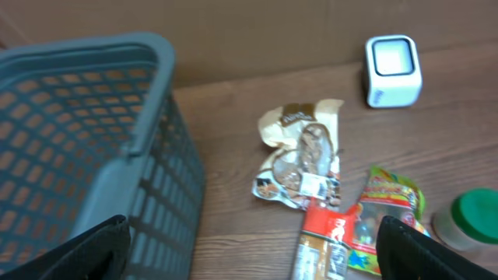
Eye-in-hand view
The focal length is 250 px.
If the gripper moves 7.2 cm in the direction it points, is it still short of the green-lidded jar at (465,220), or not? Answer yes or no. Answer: Yes
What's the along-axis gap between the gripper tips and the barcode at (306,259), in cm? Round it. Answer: 18 cm
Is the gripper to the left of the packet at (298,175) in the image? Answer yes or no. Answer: Yes
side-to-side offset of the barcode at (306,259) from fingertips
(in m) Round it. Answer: 0.08 m to the right
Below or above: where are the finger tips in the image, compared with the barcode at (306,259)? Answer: Above
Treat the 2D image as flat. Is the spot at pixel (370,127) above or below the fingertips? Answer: Above
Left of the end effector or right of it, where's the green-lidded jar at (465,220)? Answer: Right
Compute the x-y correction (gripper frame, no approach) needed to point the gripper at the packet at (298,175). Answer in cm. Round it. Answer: 8 cm to the right / 17 cm down
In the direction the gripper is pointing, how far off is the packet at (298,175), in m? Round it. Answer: 0.29 m
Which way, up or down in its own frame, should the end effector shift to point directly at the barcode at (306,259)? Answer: Down
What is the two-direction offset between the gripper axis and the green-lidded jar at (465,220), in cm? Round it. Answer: 27 cm to the right / 16 cm down
